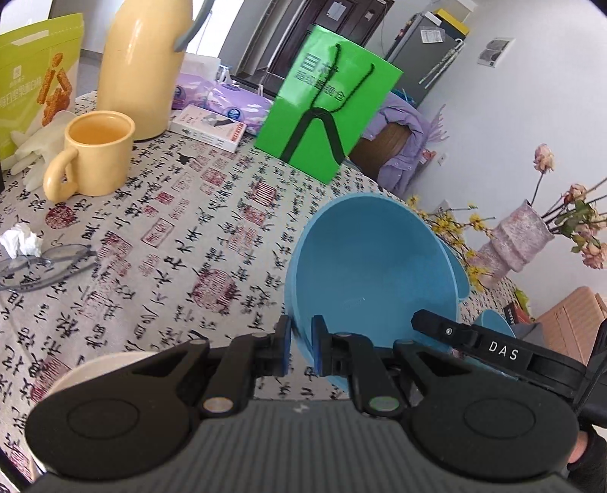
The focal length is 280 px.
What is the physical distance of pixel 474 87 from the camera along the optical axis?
5.274 feet

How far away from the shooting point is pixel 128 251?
0.861ft

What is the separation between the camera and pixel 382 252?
0.224m

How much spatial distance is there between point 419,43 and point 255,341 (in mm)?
3156

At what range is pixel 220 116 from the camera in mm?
502

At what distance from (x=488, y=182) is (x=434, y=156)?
0.714 m

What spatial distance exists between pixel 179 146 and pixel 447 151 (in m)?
1.881

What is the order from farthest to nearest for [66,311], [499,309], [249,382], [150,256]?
[499,309] > [150,256] > [66,311] > [249,382]

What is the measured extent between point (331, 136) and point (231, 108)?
208 mm

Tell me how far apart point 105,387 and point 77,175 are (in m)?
0.313

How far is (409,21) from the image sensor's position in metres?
2.064

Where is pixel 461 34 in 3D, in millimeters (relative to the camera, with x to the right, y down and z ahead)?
(1655, -2259, 1918)

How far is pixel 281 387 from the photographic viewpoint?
0.253m

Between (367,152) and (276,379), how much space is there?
3.445ft

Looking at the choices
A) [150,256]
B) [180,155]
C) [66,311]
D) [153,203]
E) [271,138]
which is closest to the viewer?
[66,311]

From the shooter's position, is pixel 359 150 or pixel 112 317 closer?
pixel 112 317

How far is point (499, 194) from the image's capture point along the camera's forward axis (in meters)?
1.143

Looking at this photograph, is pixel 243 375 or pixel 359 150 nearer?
pixel 243 375

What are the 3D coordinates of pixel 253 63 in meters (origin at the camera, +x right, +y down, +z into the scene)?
(-0.663, -2.594, 3.213)

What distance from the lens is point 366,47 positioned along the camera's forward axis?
351.8cm

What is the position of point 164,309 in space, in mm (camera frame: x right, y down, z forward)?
(-132, 54, 247)

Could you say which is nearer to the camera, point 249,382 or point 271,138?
point 249,382

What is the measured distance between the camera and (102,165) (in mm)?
254
